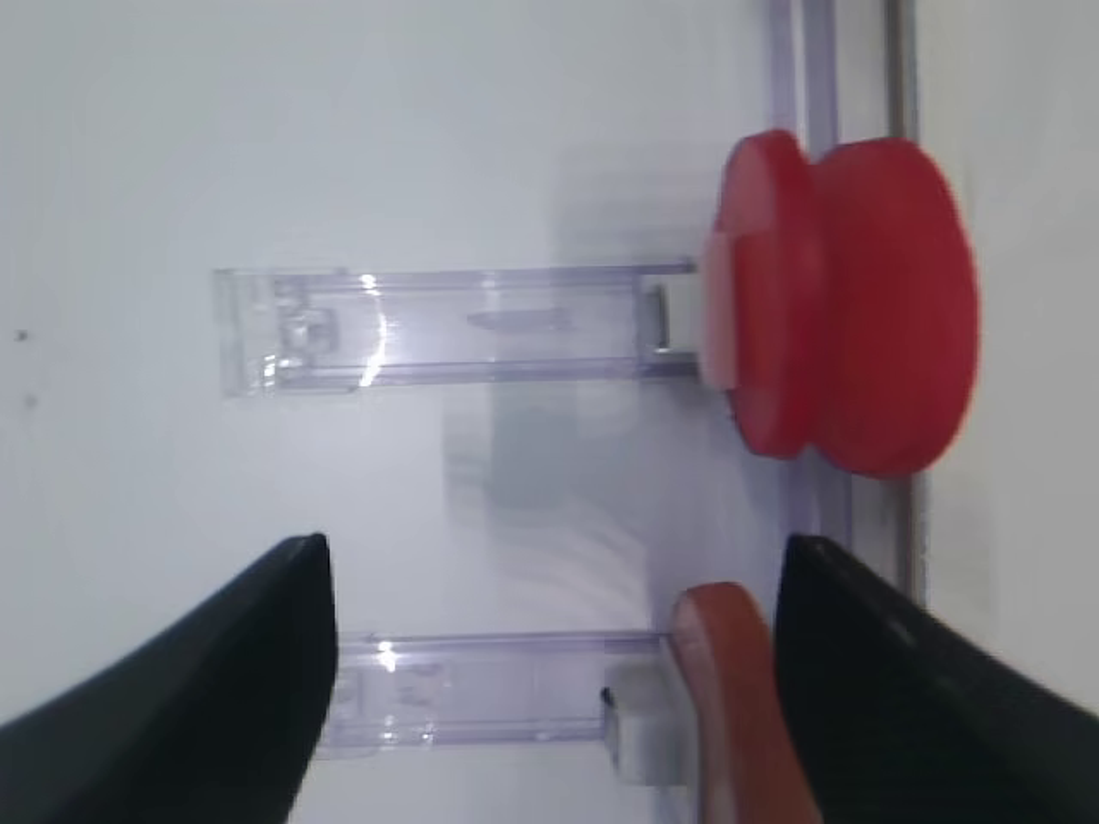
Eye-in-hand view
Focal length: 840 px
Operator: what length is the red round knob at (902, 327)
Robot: Looks like 3.0 inches.
